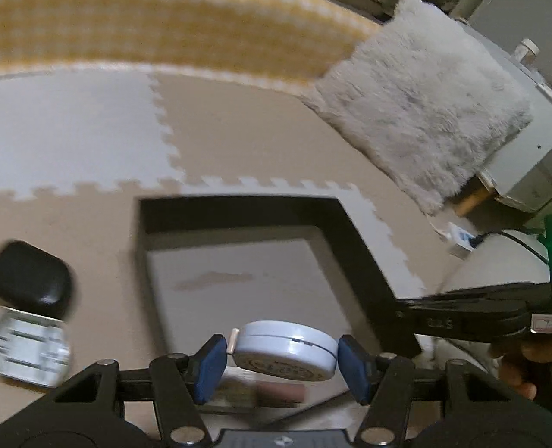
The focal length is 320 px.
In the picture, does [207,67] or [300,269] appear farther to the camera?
[207,67]

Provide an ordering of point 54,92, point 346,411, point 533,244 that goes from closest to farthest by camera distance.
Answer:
point 346,411, point 54,92, point 533,244

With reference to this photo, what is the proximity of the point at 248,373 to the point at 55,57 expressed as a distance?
55.4 cm

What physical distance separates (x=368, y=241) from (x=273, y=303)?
19.5 centimetres

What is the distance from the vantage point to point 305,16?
1.623 feet

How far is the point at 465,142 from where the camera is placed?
511mm

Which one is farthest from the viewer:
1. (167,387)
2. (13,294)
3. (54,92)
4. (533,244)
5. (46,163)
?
(533,244)

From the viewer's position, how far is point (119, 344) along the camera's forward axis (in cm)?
21.0

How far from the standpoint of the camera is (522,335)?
0.141 meters

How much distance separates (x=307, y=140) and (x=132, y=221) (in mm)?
349

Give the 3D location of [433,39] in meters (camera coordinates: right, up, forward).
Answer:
(0.294, 0.367, 0.492)

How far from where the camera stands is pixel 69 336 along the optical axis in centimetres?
19.5

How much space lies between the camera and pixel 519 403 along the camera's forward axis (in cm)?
5.4

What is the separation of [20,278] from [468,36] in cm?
77.3

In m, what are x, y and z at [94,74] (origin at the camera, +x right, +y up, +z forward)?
(-0.301, 0.262, 0.436)

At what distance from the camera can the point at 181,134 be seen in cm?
41.1

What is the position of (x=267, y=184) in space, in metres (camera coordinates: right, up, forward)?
(-0.011, 0.051, 0.412)

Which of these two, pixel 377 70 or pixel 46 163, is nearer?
pixel 46 163

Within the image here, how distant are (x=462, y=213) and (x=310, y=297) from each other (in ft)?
1.831

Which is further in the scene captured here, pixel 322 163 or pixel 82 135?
pixel 322 163

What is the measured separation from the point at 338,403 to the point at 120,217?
0.268 meters

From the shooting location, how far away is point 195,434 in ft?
0.186

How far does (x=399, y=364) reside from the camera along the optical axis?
91mm
